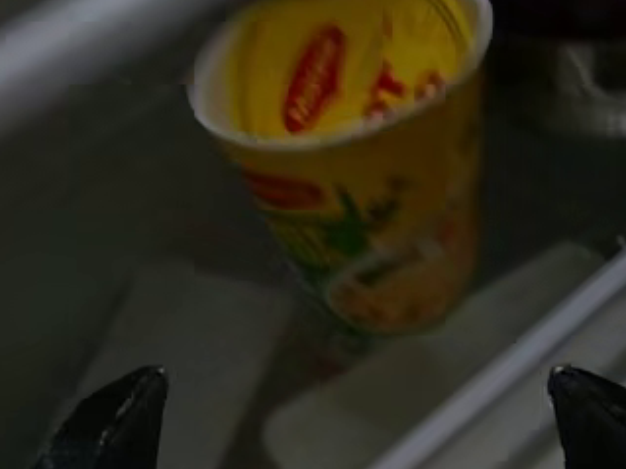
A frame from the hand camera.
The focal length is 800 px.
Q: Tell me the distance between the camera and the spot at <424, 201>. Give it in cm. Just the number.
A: 25
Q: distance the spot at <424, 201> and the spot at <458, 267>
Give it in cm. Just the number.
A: 4
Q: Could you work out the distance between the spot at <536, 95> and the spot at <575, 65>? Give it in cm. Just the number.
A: 2
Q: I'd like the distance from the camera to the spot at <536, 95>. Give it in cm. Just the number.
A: 30
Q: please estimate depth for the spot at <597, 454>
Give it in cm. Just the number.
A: 9
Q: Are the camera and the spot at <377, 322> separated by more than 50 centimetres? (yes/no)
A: no
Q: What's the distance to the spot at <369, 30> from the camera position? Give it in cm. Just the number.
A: 28
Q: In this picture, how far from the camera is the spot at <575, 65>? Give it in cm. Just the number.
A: 29
